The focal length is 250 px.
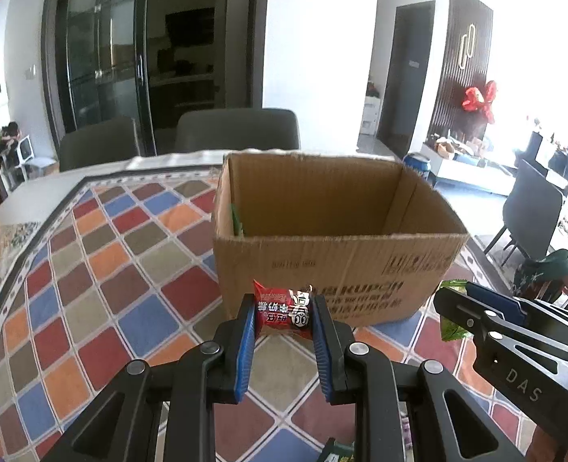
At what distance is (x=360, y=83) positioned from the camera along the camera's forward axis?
1.223 metres

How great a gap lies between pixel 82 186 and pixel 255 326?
0.708m

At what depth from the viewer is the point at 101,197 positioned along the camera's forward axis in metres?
0.473

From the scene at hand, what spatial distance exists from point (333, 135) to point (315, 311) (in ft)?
4.911

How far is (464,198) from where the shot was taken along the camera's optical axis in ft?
7.011

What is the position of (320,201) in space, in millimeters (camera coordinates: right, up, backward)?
(48, 38, -322)

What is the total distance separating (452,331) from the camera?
4.98 inches

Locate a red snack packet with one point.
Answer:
[282,314]

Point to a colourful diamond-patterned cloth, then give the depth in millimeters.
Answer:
(95, 288), 286 millimeters

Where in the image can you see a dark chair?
[534, 214]

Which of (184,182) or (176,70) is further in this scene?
(176,70)

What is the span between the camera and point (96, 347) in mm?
219

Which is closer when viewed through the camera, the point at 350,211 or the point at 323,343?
the point at 323,343

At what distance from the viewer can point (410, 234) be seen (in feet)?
0.977

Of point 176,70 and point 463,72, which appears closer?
point 463,72

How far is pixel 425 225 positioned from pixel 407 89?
10.642 ft

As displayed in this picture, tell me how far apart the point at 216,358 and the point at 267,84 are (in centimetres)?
140.9

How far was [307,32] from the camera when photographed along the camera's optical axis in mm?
1011

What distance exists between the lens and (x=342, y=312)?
240 mm

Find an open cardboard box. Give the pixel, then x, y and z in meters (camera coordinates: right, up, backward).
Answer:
(339,282), at (0.047, -0.043, -0.204)

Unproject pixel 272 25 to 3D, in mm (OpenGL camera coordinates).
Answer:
(-60, 1076, -973)
